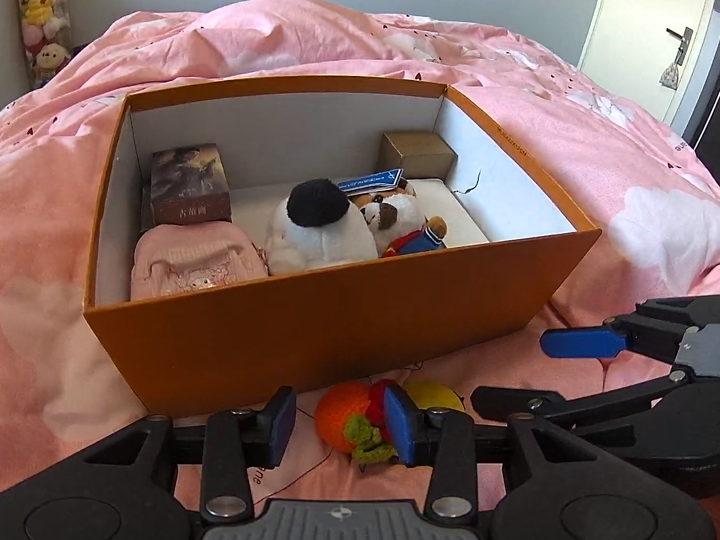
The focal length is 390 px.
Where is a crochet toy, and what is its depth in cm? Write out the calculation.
Pixel: (314, 230)
Opposite edges: (268, 232), (363, 216)
Size in pixels = sqrt((363 - 268)**2 + (232 - 216)**2) = 96 px
True size ~ 5.6 cm
Distance = focal length * true size / size in pixels = 390 * 5.6 / 96 = 22.8 cm
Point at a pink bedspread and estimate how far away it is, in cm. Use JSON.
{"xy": [23, 387], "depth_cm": 13.0}
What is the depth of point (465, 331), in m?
0.24
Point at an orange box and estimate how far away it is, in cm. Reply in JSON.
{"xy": [217, 348], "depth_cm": 16.1}
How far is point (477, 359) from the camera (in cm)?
26.1
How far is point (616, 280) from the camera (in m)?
0.25
